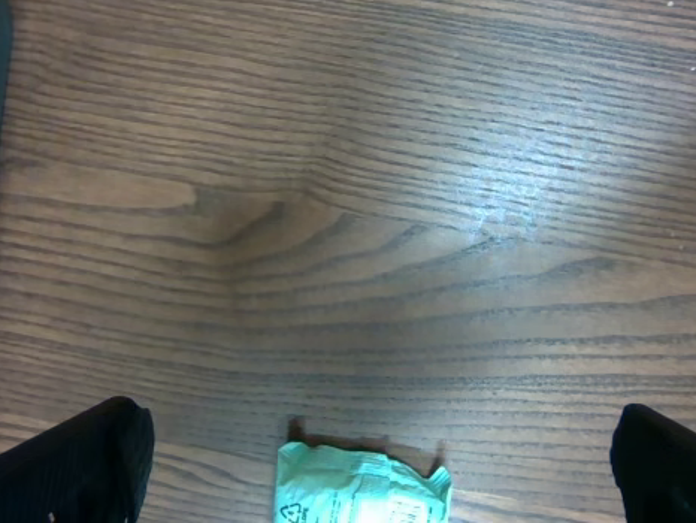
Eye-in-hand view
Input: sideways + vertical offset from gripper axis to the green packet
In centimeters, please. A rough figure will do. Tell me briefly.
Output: Shift it 1 cm left and 11 cm down.
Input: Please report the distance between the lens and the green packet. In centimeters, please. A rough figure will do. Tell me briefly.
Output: About 21 cm.
